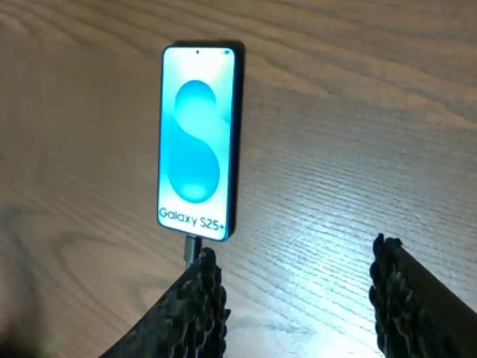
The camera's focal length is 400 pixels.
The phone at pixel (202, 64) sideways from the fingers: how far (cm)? 6.8 to the left
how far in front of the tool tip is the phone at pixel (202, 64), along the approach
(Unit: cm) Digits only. 24.5
